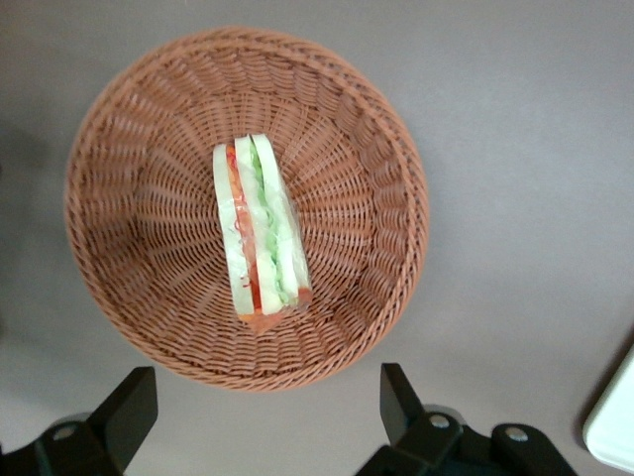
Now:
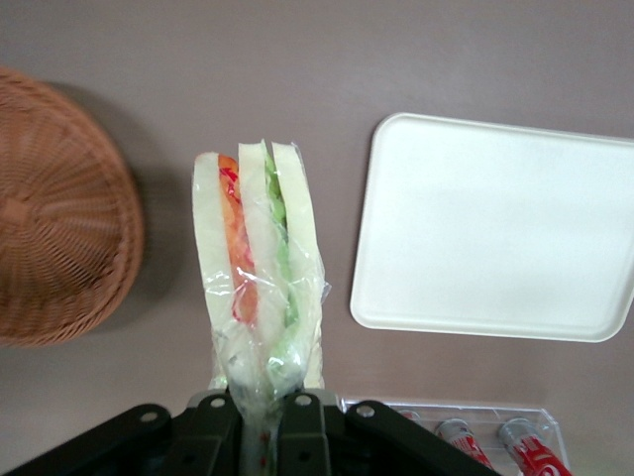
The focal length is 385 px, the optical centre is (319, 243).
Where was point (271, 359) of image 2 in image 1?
moved
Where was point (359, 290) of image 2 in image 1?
[601, 410]
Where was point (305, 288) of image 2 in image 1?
moved
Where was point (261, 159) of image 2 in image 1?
moved
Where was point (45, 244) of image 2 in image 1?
hidden
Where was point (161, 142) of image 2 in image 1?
[442, 179]
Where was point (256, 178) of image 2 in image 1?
moved
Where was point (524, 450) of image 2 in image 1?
out of view
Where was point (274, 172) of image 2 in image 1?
moved
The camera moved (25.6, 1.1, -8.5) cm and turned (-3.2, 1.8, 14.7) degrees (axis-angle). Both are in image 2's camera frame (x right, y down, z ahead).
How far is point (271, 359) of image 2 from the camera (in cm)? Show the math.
In image 1: it moved, so can't triangulate
Depth by eye: about 12.0 cm
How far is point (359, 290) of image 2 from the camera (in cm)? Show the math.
In image 1: (601, 410)
Lens distortion: small
Without the rotation = (601, 410) rotated by (3.2, -1.8, -14.7) degrees = (607, 310)
Disparity in x = 607 - 359 = 248 px
Pixels from centre = 607 - 319 = 288 px
Depth = (focal length * move right - pixels from centre * move ahead) / disparity = (385 * 25.6 - 288 * (-8.5)) / 248 = (9856 - (-2448)) / 248 = 12304 / 248 = 49.6 cm
